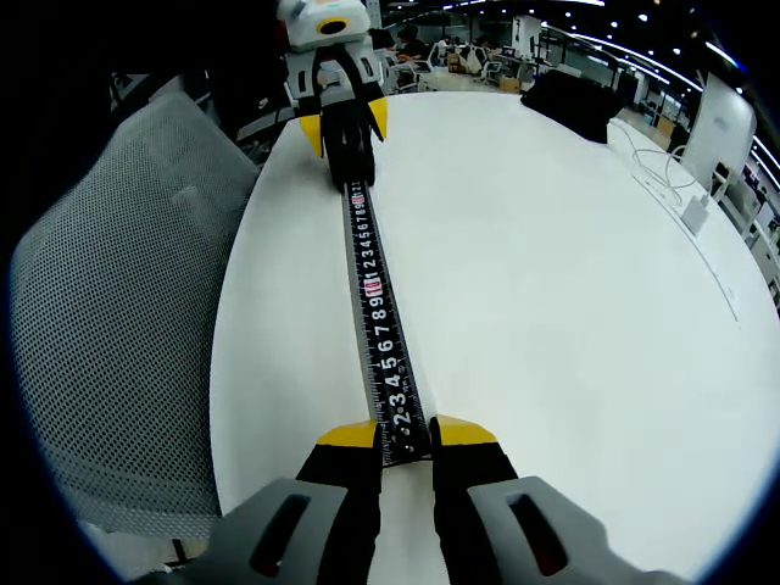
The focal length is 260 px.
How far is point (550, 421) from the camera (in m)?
0.119
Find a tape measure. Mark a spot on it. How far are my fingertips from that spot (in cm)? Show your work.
Where the fingertips would meet: pixel (407, 418), depth ≈ 12.5 cm
Tape measure: pixel (388, 377), depth ≈ 13.1 cm
Forward = object depth - fingertip depth = 13.1 - 12.5 = 0.6 cm
Right of the fingertips ≈ -1.0 cm
Down from the fingertips ≈ -2.2 cm
Total distance = √(forward² + right² + down²) = √(0.6² + (-1.0)² + (-2.2)²) = 2.5 cm
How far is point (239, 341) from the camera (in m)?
0.161
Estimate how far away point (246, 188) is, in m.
0.288
